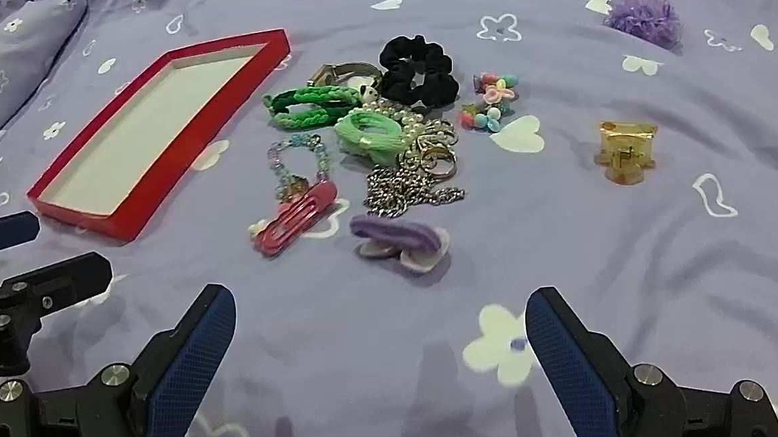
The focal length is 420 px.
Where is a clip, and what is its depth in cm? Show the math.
Position in the image: (299, 214)
Endpoints: (259, 248), (335, 186)
Span in the image = sqrt((335 - 259)^2 + (248 - 186)^2) = 98 px
Real span: about 6.0 cm
Depth = focal length * real span / span in the image = 420 * 6.0 / 98 = 25.7 cm
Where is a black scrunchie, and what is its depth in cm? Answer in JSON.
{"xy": [403, 54], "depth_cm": 34.0}
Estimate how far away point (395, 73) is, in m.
0.31
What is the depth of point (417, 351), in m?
0.17
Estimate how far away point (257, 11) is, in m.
0.53
